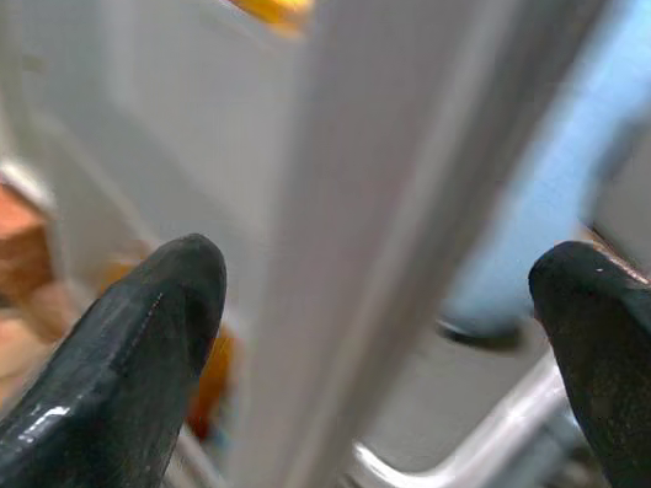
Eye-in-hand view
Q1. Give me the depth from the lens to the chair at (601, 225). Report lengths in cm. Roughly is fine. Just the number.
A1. 60

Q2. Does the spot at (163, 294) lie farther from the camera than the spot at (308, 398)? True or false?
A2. false

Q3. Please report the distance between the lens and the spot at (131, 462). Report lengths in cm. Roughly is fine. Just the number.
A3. 7

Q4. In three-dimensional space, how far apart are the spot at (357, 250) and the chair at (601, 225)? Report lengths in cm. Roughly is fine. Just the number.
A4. 47

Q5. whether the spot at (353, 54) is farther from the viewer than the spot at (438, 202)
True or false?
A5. false

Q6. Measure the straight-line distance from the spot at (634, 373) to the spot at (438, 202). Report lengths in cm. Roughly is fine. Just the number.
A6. 19

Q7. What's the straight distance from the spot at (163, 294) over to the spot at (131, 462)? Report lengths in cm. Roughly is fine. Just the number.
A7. 2

